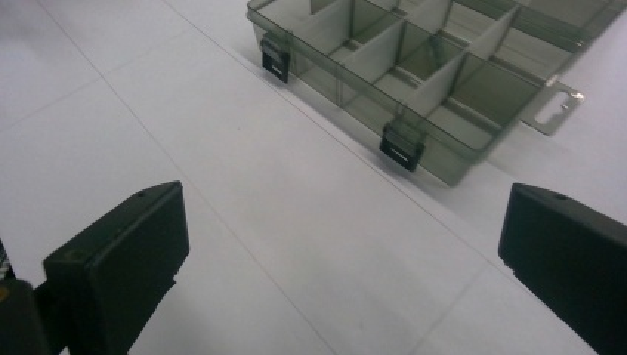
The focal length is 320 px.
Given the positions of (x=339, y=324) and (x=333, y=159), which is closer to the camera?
(x=339, y=324)

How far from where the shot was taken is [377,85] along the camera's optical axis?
245mm

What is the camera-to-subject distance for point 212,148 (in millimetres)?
225

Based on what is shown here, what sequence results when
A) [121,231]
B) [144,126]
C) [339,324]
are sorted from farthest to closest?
[144,126] → [339,324] → [121,231]

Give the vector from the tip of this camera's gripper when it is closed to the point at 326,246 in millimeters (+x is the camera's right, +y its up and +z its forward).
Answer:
(-1, -33, 73)

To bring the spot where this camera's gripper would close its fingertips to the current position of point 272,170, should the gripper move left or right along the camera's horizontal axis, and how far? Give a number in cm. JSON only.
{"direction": "left", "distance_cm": 3.5}

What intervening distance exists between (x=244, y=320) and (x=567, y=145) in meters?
0.228

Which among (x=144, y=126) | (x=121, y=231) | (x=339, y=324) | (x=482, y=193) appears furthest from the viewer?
(x=144, y=126)

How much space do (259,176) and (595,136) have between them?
224 mm

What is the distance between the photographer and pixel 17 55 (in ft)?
0.947

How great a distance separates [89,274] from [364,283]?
14.2 centimetres

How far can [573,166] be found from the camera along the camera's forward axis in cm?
20.2

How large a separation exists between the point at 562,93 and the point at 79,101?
0.342 m

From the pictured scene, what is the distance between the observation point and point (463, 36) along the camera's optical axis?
0.874 ft

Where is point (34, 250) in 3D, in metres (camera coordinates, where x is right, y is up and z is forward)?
(-0.169, -0.045, 0.194)

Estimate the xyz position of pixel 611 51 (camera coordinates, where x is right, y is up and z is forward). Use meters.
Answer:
(0.234, 0.099, 0.251)

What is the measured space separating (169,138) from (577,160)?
10.81 inches

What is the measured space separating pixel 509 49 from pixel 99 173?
32.1 cm

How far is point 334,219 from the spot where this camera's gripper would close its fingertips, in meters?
0.083

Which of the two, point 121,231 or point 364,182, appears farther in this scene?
point 364,182

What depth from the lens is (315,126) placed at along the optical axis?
9.03 inches

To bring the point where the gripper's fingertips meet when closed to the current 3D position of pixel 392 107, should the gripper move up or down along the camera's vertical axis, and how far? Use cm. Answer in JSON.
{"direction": "up", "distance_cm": 4.7}

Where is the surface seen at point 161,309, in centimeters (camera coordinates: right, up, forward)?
(-8.1, -7.2, 17.3)

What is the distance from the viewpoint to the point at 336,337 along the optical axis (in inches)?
6.36

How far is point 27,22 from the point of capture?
0.313 metres

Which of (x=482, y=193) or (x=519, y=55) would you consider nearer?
(x=482, y=193)

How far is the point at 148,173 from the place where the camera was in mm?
217
